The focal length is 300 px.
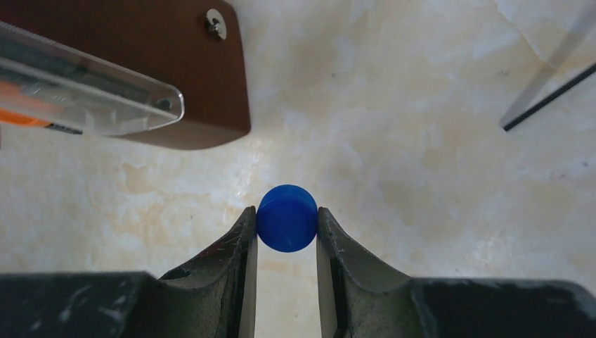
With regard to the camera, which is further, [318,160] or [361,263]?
[318,160]

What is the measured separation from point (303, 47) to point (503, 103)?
0.13m

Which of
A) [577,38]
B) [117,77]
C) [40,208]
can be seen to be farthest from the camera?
[40,208]

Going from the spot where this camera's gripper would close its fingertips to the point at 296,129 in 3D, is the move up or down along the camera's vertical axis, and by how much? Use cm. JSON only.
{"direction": "up", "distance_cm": 5.0}

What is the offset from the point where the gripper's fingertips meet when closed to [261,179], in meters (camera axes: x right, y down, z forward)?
(-0.025, -0.014, 0.086)

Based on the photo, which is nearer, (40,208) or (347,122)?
(347,122)

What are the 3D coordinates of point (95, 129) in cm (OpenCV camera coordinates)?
(-13.0, -2.6, 19.2)

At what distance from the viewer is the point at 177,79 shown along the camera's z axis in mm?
172

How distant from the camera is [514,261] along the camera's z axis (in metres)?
0.18

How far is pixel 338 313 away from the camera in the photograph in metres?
0.07

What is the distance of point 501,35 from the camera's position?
0.17 meters

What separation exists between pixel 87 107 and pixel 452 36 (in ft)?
0.69

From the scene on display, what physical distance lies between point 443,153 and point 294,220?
4.43 inches

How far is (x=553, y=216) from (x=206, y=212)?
9.33 inches

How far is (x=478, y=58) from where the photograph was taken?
0.590ft

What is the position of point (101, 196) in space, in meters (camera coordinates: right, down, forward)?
(-0.194, 0.025, 0.297)

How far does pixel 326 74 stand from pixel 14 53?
0.532 ft

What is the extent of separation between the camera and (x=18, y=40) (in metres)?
0.11

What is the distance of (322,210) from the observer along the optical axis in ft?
0.45

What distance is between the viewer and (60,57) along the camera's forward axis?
12.3 cm

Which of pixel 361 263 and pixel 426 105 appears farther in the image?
pixel 426 105

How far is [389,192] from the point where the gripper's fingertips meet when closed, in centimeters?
8.4

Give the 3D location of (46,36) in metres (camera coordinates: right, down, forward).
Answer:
(-0.098, -0.052, 0.117)

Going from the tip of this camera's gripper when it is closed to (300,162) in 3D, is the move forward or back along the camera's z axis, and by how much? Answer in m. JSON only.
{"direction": "forward", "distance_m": 0.073}

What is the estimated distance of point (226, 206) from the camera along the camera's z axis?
247 mm

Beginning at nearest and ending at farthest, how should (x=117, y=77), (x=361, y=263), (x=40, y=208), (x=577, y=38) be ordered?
(x=361, y=263)
(x=117, y=77)
(x=577, y=38)
(x=40, y=208)

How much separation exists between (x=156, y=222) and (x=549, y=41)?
313mm
